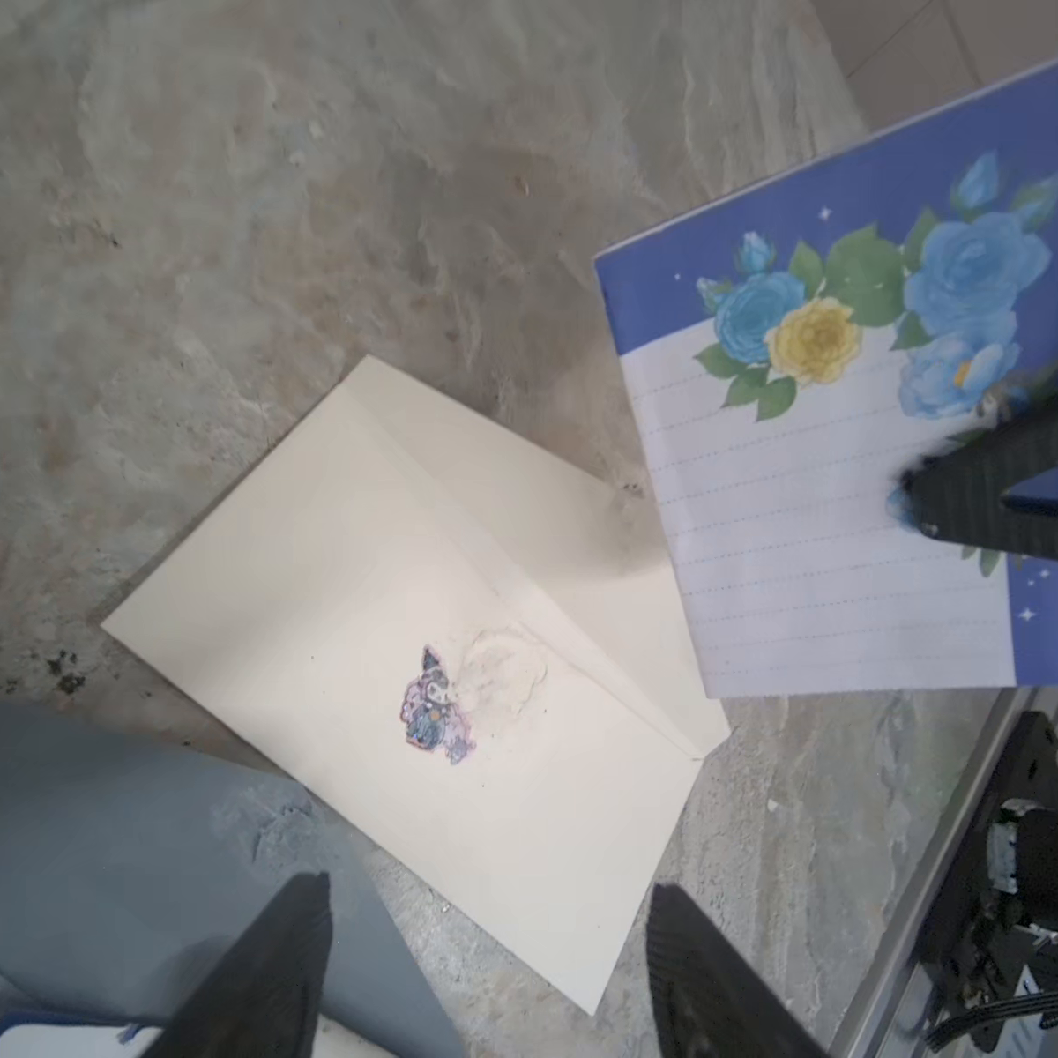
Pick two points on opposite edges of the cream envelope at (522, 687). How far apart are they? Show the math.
Physical span: about 22.0 cm
Opposite edges: (251, 472), (679, 812)
Span in pixels = sqrt((679 - 251)^2 + (812 - 472)^2) = 547 px
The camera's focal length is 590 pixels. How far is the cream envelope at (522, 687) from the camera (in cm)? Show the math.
Depth = focal length * physical span / span in pixels = 590 * 22.0 / 547 = 23.7 cm
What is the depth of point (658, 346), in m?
0.138
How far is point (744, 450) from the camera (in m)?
0.145
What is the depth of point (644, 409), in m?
0.146
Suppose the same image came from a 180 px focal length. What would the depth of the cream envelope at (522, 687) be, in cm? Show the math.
Depth = focal length * physical span / span in pixels = 180 * 22.0 / 547 = 7.2 cm
